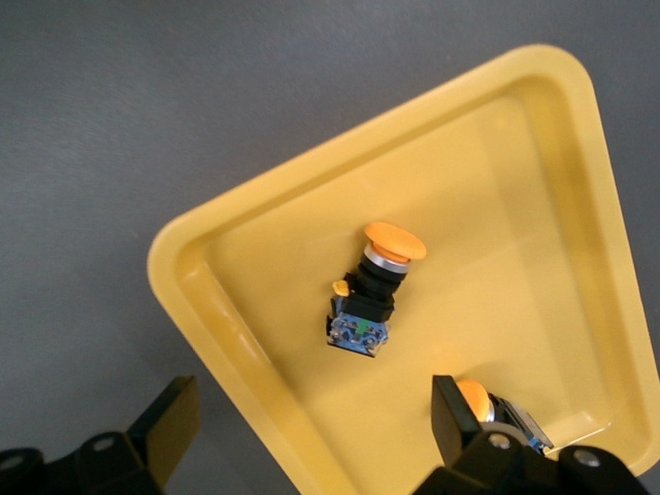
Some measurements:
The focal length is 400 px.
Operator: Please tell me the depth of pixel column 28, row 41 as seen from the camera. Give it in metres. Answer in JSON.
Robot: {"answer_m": 0.211}
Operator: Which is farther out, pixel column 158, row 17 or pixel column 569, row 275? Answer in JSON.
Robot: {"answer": "pixel column 569, row 275"}
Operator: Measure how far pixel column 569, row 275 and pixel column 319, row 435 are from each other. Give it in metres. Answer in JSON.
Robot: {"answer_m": 0.219}
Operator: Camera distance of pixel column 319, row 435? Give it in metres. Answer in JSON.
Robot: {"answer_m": 0.307}
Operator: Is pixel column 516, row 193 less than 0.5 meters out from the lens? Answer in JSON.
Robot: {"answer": true}
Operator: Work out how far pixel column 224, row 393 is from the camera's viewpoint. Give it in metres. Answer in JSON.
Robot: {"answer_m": 0.293}
